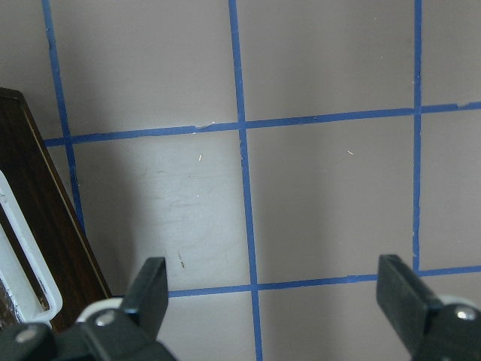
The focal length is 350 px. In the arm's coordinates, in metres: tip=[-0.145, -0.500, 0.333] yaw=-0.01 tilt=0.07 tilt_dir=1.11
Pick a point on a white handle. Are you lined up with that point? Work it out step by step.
White handle: at (20, 291)
Spot straight below the gripper: (253, 172)
Error right in the image ≈ -0.228 m
Error up in the image ≈ -0.089 m
Image right, in the arm's axes = (cos(yaw), sin(yaw)) = (cos(-0.01), sin(-0.01)) = (1.000, -0.010)
Image up, in the arm's axes = (-sin(yaw), cos(yaw)) = (0.010, 1.000)
Move = error right × image right + error up × image up = -0.228 × (1.000, -0.010) + (-0.089) × (0.010, 1.000) = (-0.229, -0.087) m
Target = tip + move = (-0.145, -0.500) + (-0.229, -0.087) = (-0.374, -0.587) m
Length of the move = √((-0.229)² + (-0.087)²) = 0.245 m
Lined up (within 0.02 m)? 0.245 ≥ 0.02, so no
